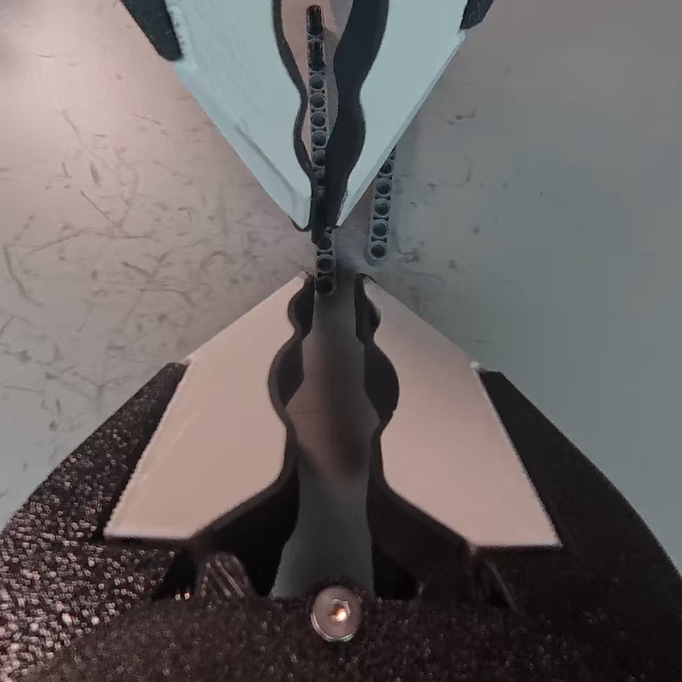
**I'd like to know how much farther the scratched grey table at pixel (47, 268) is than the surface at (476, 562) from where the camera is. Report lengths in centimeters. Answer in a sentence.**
Depth difference is 9.4 cm.

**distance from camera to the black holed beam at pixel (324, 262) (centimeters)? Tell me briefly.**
About 15.6 cm from the camera.

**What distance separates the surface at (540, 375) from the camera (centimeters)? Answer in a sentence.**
The depth is 15.4 cm.

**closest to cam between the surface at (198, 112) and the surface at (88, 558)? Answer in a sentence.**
The closer one is the surface at (88, 558).

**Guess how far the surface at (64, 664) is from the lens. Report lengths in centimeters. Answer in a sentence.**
The depth is 4.8 cm.

